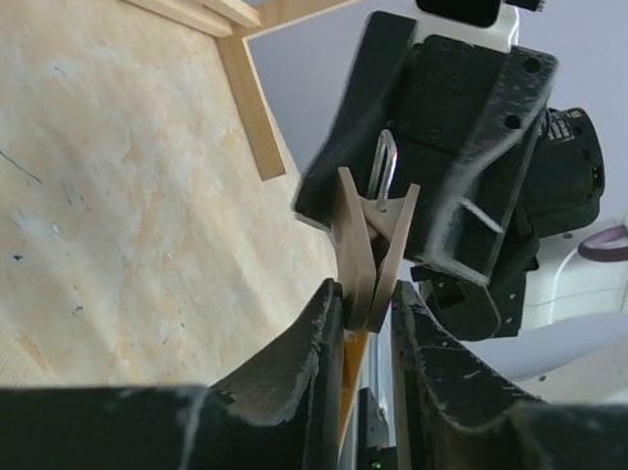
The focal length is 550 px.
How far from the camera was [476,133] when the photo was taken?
198 millimetres

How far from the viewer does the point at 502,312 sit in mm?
349

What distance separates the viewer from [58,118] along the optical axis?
26.2cm

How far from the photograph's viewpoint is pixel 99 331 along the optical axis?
24.6cm

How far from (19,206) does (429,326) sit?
0.600 ft

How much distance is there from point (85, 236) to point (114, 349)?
0.052 m

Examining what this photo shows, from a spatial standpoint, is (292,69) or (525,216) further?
(292,69)

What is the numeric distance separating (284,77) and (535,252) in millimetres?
407

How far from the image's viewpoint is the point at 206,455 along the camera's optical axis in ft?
0.111

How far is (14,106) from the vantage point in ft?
0.778

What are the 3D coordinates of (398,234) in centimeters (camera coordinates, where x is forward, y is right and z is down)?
(14.3, 2.2, 0.0)

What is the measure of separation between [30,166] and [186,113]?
0.559 ft

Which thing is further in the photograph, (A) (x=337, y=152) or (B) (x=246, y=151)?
(B) (x=246, y=151)

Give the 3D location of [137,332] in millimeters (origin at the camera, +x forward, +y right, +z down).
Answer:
(270, -82, 46)

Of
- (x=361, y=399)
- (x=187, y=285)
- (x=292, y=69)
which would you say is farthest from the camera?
(x=292, y=69)

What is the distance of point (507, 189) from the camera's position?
0.220 meters

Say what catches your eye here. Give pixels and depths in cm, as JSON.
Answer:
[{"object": "clip", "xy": [354, 259], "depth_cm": 14.0}]

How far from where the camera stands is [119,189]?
290mm
